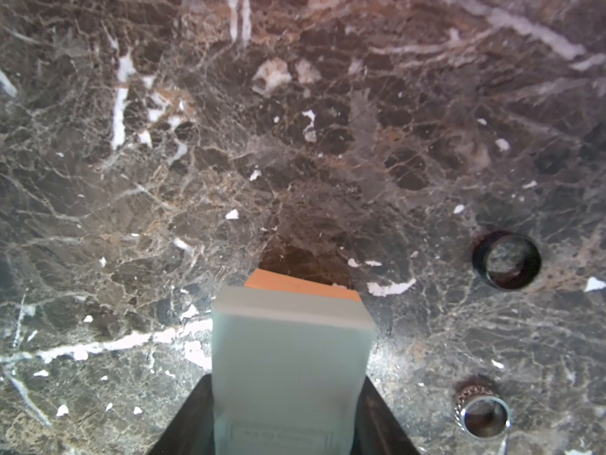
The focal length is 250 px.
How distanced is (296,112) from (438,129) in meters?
0.060

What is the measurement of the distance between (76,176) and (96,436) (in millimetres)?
135

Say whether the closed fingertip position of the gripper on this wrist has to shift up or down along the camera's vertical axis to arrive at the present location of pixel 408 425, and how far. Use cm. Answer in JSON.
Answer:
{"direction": "down", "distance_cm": 3.9}

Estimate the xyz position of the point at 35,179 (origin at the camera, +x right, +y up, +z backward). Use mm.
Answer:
(-133, 22, -116)

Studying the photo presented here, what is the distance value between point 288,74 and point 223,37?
0.032 m

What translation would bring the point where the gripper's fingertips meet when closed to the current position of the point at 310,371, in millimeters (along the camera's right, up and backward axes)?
(10, 13, 17)

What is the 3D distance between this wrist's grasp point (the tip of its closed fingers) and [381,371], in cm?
5.7

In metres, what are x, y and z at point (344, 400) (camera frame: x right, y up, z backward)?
(0.012, -0.049, -0.078)

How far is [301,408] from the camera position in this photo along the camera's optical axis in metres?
0.078

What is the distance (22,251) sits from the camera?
0.120m

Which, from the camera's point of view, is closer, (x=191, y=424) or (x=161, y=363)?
(x=191, y=424)

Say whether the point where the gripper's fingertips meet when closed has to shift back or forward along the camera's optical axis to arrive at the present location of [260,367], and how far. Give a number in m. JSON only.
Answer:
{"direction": "back", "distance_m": 0.018}

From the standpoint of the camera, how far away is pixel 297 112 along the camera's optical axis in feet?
0.370

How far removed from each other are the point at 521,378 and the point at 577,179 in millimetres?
86

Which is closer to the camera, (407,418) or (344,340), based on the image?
(344,340)

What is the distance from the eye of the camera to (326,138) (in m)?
0.114

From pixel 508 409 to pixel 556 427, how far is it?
33 mm

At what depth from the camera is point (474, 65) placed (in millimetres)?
111

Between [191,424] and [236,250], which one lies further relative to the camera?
[236,250]

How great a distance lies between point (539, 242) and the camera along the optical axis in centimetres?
12.0

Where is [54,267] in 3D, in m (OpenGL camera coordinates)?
(-0.129, -0.019, -0.121)

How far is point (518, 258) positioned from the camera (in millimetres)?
120

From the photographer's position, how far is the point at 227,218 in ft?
0.387

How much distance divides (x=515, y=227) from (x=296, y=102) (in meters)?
0.107

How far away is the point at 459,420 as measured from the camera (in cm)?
12.3
